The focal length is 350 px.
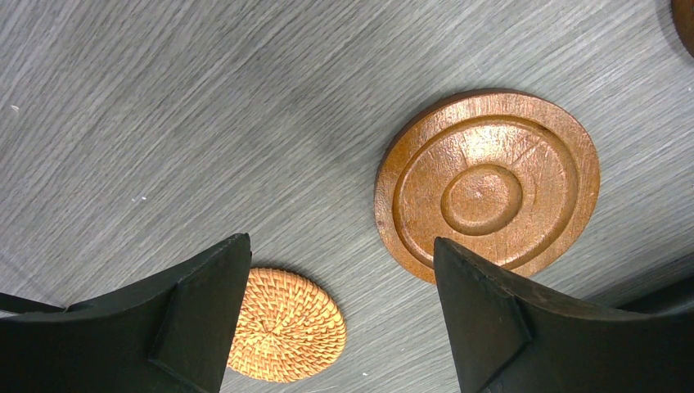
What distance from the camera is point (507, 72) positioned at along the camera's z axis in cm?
15.7

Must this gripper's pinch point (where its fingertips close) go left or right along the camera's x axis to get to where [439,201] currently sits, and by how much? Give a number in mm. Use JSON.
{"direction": "right", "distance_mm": 50}

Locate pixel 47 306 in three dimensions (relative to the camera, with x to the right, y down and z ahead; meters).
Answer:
(-0.193, 0.069, 0.226)

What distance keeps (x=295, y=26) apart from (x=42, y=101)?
0.13 meters

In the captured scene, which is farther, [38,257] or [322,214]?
[38,257]

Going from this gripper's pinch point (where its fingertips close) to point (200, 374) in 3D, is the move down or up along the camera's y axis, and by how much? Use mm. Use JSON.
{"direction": "down", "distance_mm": 32}

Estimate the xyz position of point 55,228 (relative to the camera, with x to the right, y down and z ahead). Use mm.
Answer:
(-172, 18, 207)

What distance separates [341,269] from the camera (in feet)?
0.69

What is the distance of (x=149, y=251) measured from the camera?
0.21 metres

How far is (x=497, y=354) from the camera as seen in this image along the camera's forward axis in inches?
3.38

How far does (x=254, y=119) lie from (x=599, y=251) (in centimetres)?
20.2

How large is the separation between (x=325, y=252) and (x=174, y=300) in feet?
0.41

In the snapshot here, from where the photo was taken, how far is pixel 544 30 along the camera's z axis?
0.489 ft

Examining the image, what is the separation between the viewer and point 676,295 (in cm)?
19.0

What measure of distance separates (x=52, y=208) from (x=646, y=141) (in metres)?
0.32

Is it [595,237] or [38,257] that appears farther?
[38,257]

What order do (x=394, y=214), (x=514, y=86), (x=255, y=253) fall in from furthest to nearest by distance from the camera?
(x=255, y=253) → (x=394, y=214) → (x=514, y=86)

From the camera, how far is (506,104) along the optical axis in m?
0.15

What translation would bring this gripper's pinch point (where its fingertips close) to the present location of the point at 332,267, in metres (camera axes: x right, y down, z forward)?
(-0.006, 0.023, 0.061)

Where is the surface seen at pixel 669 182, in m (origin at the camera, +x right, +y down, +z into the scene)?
(0.164, -0.008, 0.178)

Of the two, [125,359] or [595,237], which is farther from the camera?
[595,237]

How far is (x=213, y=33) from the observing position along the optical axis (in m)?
0.15

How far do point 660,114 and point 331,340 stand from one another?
0.21 metres

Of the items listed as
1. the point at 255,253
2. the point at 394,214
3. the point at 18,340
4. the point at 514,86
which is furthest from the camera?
the point at 255,253

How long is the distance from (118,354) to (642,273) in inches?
10.07

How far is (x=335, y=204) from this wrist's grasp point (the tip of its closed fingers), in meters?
0.04

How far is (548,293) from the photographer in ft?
0.28
